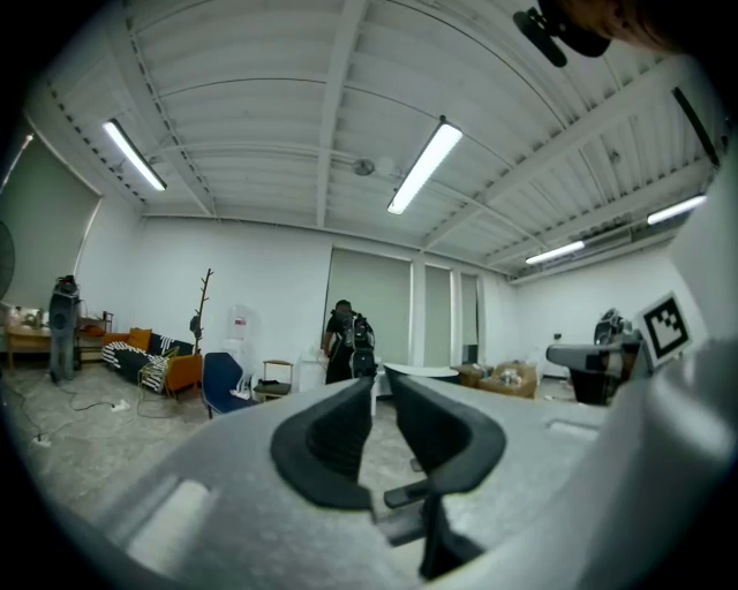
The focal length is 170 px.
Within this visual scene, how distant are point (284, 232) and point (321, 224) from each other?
726 millimetres

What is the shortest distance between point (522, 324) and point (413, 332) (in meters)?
3.47

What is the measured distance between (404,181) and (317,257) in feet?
6.11

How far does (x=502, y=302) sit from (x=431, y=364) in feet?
8.70

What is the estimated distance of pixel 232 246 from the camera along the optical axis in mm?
2325

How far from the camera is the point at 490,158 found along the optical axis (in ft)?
4.55

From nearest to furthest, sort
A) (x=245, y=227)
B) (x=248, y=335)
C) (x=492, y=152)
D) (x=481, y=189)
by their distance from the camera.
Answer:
1. (x=492, y=152)
2. (x=481, y=189)
3. (x=248, y=335)
4. (x=245, y=227)

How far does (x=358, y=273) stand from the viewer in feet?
10.08

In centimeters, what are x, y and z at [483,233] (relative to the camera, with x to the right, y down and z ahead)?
(195.4, -107.7, 284.0)

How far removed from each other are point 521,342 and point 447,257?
10.585ft

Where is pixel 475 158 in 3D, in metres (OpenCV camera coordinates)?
(1.041, -1.418, 1.438)

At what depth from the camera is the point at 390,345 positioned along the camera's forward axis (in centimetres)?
302.7

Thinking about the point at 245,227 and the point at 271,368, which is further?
the point at 245,227

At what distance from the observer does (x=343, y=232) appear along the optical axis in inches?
109.54

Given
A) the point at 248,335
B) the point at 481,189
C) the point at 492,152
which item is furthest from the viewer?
the point at 248,335

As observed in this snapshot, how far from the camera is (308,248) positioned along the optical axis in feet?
9.13

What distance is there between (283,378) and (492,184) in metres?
3.56

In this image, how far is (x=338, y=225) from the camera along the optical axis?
274.1cm

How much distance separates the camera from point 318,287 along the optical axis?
8.935 feet

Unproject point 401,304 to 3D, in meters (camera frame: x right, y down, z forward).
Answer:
(0.462, 0.245, 3.256)

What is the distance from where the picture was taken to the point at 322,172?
1551 millimetres

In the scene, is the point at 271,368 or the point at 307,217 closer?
the point at 271,368
